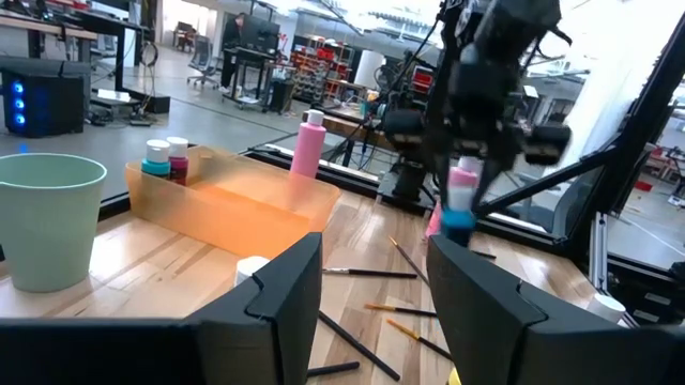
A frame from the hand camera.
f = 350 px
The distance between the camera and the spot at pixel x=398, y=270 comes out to fifty-one centimetres.
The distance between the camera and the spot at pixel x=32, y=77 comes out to two hundred fifty-one centimetres.
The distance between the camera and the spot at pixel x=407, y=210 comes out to seventy-six centimetres.
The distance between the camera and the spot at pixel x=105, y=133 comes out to two hundred ninety-six centimetres.
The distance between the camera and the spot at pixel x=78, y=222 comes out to thirty centimetres.
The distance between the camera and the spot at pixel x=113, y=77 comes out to three hundred forty-six centimetres.
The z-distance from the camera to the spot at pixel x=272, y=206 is sixty-two centimetres.
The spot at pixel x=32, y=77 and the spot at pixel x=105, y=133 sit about sixty centimetres from each other.
